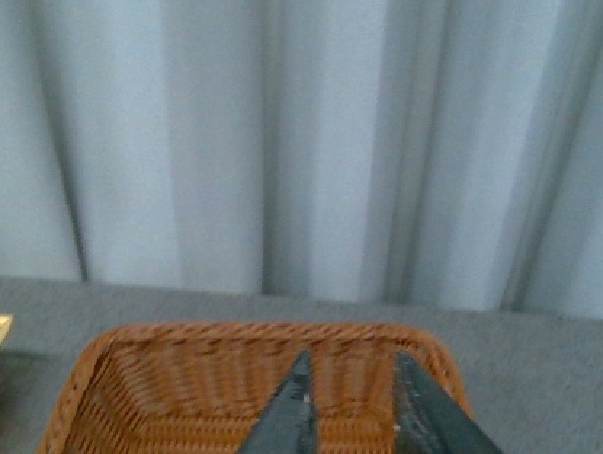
Depth reading at the brown basket at (147, 447)? A rough figure will do. Say it as you would aloud.
Thirty-eight centimetres

What's the length of the vector from the spot at (323, 104) to the brown basket at (147, 447)? A rough figure will do. Say it as you would aloud.
Twenty-eight centimetres

Of the spot at (3, 53) and the spot at (583, 329), which one is farther from the camera?
The spot at (583, 329)

If I'm looking through this camera, how far away is the spot at (581, 367)? A rough figure will do. Say it as you would aloud.
Forty-nine centimetres

